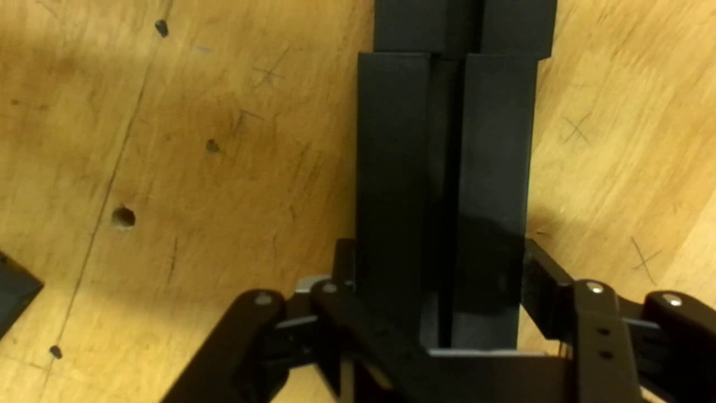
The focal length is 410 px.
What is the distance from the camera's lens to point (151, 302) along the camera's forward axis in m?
0.178

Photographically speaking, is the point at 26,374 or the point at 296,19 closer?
the point at 296,19

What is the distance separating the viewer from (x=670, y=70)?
0.533ft

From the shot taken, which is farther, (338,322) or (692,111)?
(692,111)

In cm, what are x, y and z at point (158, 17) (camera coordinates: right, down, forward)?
(-7.7, -7.1, 15.6)

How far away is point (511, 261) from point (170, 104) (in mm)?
145

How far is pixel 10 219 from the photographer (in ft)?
0.558

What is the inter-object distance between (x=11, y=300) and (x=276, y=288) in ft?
0.341

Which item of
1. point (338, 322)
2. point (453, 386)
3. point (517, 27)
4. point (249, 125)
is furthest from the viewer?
point (249, 125)

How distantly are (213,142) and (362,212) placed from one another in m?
0.069

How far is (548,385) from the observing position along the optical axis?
0.086 meters

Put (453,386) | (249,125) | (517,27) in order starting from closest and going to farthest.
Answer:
(453,386) → (517,27) → (249,125)

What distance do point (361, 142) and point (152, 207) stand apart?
0.093 metres

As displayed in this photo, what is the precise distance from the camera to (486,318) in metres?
0.157

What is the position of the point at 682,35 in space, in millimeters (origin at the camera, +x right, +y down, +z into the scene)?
(126, -66, 160)

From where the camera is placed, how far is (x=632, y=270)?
0.582ft

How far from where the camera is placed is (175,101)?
162mm

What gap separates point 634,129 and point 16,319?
0.271 metres

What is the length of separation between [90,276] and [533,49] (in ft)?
0.649

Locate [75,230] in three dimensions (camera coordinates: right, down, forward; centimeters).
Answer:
(-11.9, 1.1, 17.1)

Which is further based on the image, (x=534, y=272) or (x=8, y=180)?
(x=8, y=180)

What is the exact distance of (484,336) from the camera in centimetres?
15.9

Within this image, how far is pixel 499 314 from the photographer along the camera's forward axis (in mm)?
157
